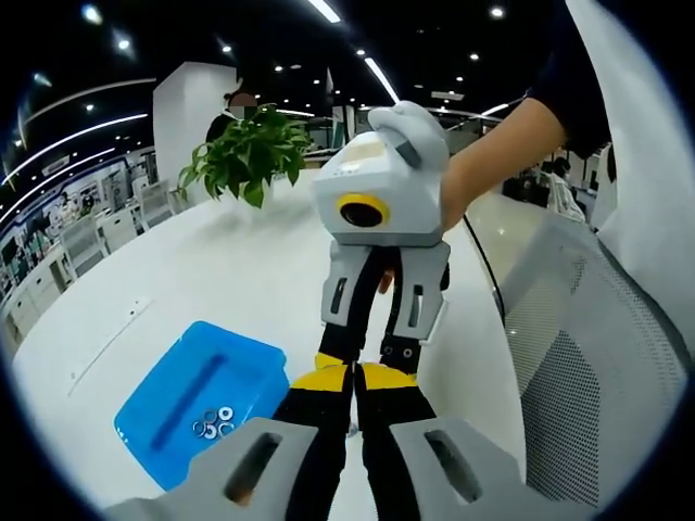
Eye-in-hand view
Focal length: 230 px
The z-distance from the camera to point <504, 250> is 227.5 centimeters.
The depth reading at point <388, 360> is 12.9 centimeters.
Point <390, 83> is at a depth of 391.6 centimeters.
